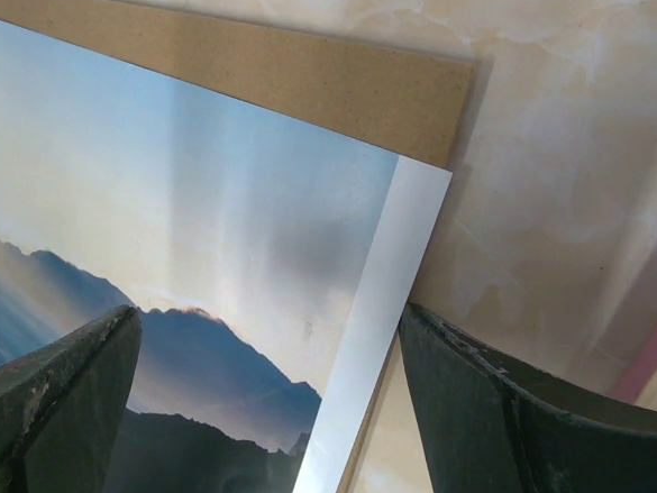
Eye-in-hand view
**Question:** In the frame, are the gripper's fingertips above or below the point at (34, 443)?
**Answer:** above

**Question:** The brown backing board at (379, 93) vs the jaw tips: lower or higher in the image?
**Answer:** higher

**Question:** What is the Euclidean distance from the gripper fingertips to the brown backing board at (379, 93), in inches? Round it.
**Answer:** 3

